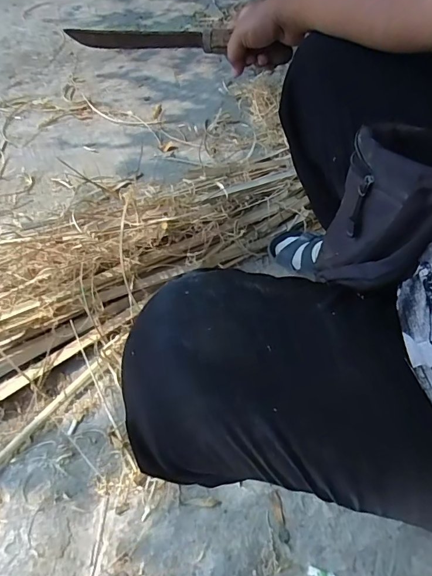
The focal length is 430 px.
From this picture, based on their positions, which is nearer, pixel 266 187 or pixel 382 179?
pixel 382 179

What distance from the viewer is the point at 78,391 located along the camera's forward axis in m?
0.764

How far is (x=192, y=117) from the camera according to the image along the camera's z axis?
1210 mm

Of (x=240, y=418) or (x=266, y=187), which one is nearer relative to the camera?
(x=240, y=418)

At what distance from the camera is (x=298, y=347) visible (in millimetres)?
311

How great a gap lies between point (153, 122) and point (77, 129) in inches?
8.55

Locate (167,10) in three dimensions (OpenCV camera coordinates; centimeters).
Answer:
(-19.3, -111.5, 167.9)

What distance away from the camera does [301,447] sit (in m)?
0.312

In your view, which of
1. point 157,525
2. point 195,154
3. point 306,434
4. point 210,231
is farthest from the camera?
point 195,154

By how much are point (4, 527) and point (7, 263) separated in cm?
40.4

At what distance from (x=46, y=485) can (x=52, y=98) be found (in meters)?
1.112

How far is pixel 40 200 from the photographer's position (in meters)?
1.071

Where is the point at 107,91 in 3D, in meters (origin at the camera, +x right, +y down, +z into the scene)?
(-0.335, -0.610, 1.324)

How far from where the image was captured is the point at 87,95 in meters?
1.328

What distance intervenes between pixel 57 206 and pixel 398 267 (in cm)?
92.0

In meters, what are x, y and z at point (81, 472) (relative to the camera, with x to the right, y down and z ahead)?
(-0.201, 0.277, 0.689)

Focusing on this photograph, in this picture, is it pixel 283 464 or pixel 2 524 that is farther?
pixel 2 524

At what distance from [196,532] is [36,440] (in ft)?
0.974

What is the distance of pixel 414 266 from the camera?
1.088 feet

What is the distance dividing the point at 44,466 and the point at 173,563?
0.802ft

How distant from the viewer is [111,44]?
2.074 ft

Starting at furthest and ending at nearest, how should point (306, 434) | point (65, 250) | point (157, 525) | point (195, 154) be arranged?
1. point (195, 154)
2. point (65, 250)
3. point (157, 525)
4. point (306, 434)

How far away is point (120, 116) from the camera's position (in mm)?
1241
